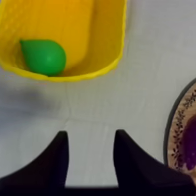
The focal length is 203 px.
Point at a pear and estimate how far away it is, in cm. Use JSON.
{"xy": [44, 57], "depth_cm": 33.4}
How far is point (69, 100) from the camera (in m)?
0.38
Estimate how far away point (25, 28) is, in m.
0.35
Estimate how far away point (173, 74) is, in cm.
40.2
